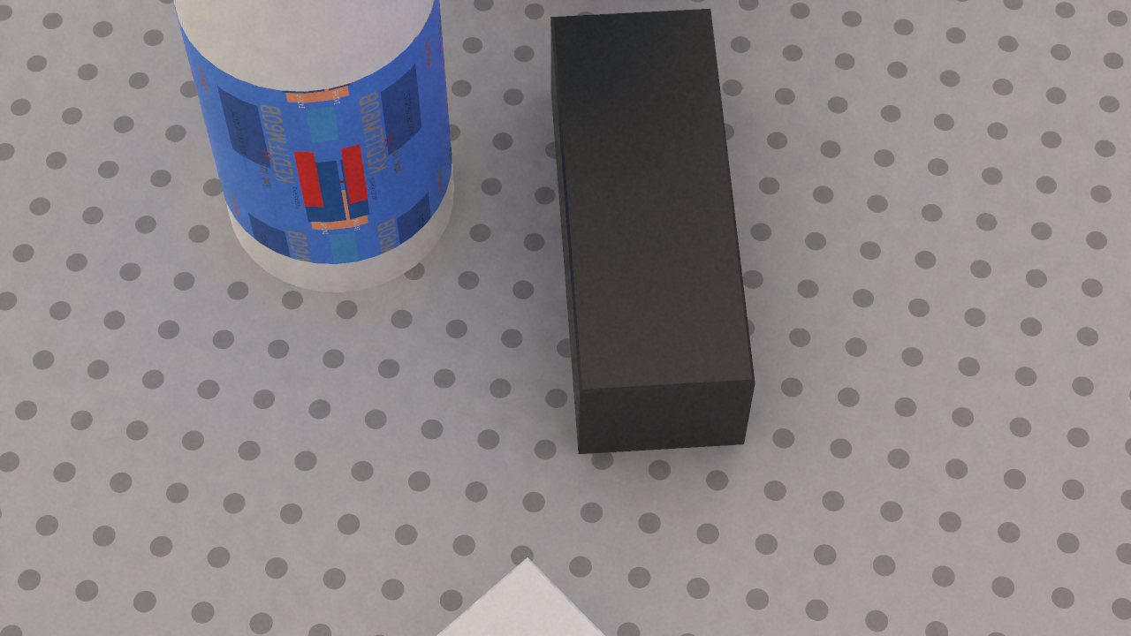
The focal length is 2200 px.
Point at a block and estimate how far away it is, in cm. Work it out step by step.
Location: (648, 233)
Edge pixels: (636, 12), (668, 448)
Apparent size = √((668 − 636)² + (448 − 12)²) = 437 px
True size ≈ 11.1 cm
Distance from the camera = focal length × true size / apparent size = 2200 × 11.1 / 437 = 55.9 cm
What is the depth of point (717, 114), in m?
0.543
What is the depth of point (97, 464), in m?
0.538
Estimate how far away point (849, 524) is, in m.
0.531
